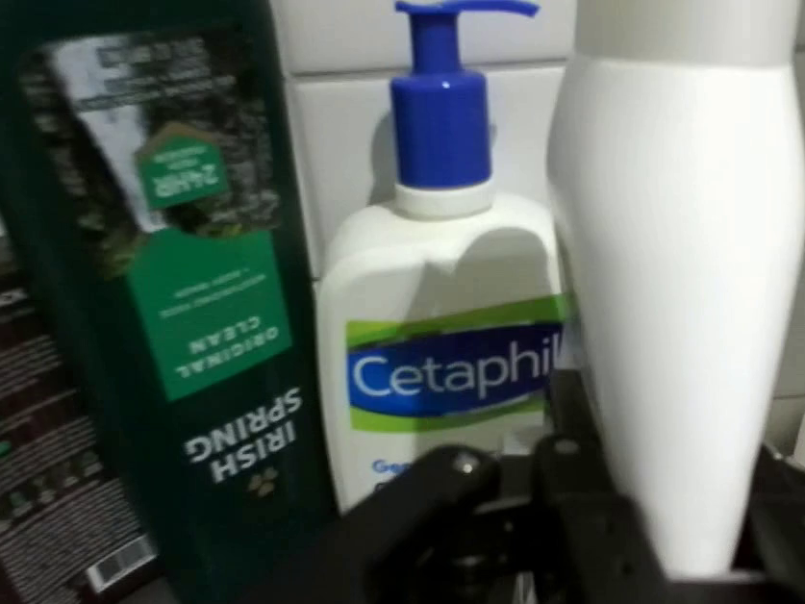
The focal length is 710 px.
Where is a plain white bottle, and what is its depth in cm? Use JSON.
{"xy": [680, 250], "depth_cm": 10.4}
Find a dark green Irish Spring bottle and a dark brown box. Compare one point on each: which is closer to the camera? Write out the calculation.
Dark green Irish Spring bottle: pixel (153, 289), depth ≈ 20.2 cm
Dark brown box: pixel (9, 453), depth ≈ 23.0 cm
Compare the depths: 20.2 < 23.0
Answer: dark green Irish Spring bottle
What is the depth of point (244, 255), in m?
0.218
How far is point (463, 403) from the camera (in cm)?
23.8
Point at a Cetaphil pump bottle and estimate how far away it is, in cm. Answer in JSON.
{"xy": [440, 280], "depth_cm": 21.6}
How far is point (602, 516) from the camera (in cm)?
9.9
